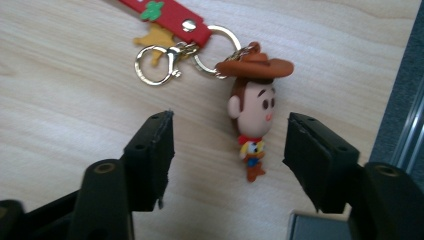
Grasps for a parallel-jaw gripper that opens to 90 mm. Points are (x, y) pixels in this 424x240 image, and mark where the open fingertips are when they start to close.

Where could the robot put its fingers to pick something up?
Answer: [[197, 110], [308, 89]]

